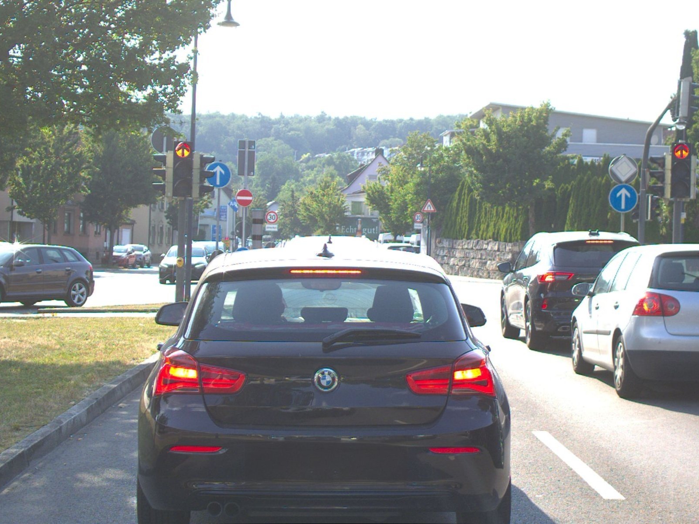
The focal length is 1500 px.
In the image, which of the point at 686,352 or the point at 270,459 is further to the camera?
the point at 686,352

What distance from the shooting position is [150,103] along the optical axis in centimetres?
1892

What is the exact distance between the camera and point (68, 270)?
32867mm

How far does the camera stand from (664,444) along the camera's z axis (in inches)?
443

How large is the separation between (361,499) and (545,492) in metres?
2.86

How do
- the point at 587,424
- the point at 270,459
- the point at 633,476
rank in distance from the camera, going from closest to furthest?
the point at 270,459, the point at 633,476, the point at 587,424

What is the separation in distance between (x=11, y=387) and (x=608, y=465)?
19.1 feet

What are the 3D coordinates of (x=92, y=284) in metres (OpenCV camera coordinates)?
(-5.81, 0.51, 33.79)

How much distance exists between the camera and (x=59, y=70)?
56.1 feet

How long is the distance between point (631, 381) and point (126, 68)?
23.6 feet

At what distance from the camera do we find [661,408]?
1361 centimetres

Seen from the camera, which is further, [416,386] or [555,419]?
[555,419]

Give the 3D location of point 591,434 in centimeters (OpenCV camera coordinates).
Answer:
(188, 133, 1166)

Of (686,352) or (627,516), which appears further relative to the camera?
(686,352)

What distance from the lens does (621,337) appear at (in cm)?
1482

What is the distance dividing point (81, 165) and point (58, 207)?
2522 millimetres

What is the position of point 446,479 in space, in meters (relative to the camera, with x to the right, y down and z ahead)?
(0.42, 0.93, 6.44)

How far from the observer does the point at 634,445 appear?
11.1 metres

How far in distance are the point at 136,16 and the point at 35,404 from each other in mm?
7577

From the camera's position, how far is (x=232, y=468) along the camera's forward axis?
6.44 meters

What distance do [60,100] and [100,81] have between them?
0.52 meters

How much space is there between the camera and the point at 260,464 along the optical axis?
252 inches

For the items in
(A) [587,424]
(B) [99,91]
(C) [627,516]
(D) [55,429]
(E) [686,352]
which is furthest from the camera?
(B) [99,91]
